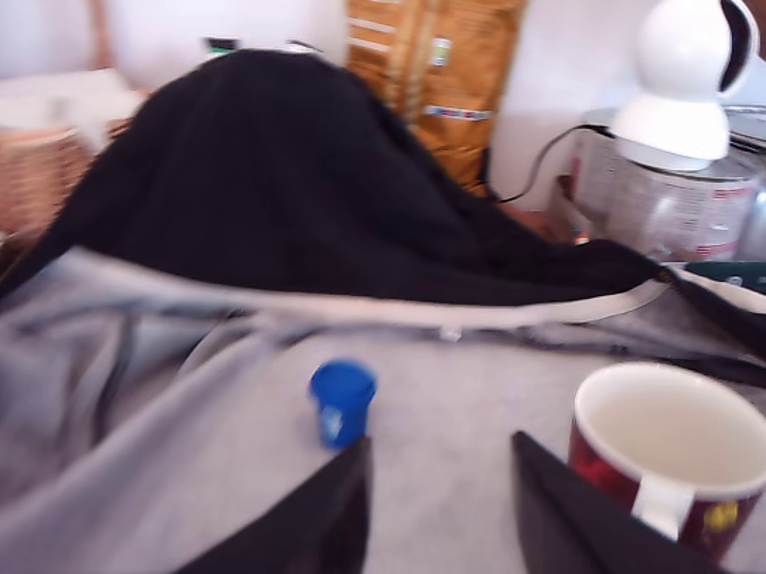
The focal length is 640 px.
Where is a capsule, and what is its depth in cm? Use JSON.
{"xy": [343, 398], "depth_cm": 34.3}
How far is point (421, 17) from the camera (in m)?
0.58
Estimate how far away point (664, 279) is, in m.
0.45
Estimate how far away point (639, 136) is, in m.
0.54
